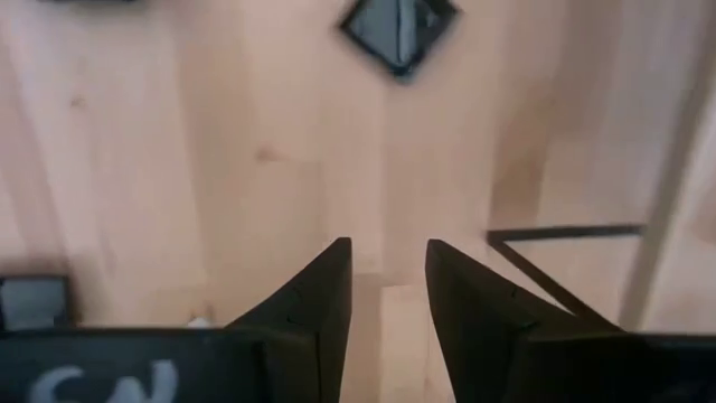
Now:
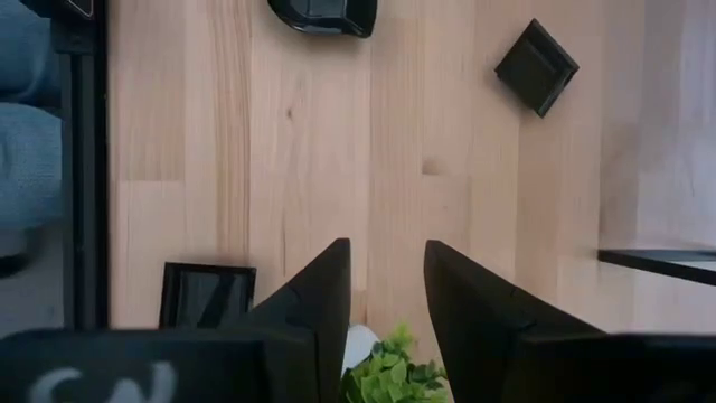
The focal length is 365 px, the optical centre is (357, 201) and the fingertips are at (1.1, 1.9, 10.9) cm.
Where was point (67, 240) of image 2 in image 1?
out of view
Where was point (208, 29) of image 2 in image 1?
out of view
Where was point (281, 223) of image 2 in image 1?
[97, 223]
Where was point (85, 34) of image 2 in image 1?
out of view
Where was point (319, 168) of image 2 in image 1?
[129, 161]
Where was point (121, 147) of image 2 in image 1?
out of view
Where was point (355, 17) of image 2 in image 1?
out of view
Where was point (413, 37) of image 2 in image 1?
out of view
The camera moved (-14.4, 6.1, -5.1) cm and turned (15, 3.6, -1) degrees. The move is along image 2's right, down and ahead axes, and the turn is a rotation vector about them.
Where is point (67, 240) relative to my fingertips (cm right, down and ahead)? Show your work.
Same point in image 1: out of view, so can't triangulate
Estimated depth: about 25.0 cm
Right of the camera: about -20.1 cm
Down from the camera: about 2.7 cm
Offset = (right, down, depth) - fingertips = (-20.1, 2.7, 25.0) - (1.1, 1.9, 10.9) = (-21.2, 0.8, 14.1) cm
Between the fingers? no
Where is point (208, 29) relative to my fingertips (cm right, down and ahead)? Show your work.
Same point in image 1: out of view, so can't triangulate
Estimated depth: about 26.9 cm
Right of the camera: about -11.1 cm
Down from the camera: about -12.8 cm
Offset = (right, down, depth) - fingertips = (-11.1, -12.8, 26.9) - (1.1, 1.9, 10.9) = (-12.2, -14.7, 16.0) cm
Between the fingers? no
